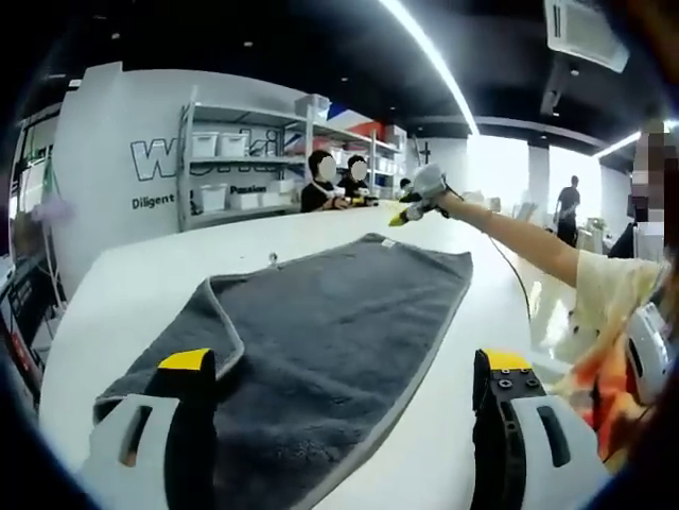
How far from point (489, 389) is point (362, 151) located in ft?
15.10

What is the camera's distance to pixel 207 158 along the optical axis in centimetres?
166.0

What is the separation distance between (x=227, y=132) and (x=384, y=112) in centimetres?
338.1

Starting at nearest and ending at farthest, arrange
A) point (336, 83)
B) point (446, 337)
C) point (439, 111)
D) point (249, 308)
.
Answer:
point (446, 337), point (249, 308), point (336, 83), point (439, 111)

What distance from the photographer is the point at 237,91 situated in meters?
2.13

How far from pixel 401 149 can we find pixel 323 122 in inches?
98.28

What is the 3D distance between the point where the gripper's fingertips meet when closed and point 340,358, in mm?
95

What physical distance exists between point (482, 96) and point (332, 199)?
3.87m

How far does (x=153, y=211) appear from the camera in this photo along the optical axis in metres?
1.77

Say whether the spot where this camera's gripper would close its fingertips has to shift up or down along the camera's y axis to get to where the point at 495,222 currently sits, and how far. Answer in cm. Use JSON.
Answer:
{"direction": "up", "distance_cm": 11.8}

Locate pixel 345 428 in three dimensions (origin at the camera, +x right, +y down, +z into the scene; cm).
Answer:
(0.2, 12.4, 12.7)

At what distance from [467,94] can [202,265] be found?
468.0 cm

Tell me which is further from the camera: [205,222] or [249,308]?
[205,222]

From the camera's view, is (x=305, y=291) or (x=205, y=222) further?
(x=205, y=222)

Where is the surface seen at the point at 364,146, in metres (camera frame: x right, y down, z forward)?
(0.407, -2.073, 3.927)

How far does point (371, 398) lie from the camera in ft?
0.51

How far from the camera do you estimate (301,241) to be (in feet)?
2.19

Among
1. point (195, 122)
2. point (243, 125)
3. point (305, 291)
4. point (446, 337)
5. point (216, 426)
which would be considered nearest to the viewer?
point (216, 426)

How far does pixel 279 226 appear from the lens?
905mm

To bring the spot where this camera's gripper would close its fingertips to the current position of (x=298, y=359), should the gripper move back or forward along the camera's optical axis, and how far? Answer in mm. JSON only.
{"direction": "forward", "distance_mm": 74}

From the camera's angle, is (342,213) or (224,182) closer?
(342,213)

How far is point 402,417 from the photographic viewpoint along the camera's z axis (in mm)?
140

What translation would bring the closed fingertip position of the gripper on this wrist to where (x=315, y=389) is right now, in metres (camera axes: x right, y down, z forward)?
(-0.020, 0.061, 0.039)

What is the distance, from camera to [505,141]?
397.7cm

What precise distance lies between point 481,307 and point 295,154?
10.791 ft

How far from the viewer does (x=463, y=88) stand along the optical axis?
274.4 centimetres

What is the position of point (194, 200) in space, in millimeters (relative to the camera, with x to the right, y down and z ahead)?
(-1707, -632, 2134)
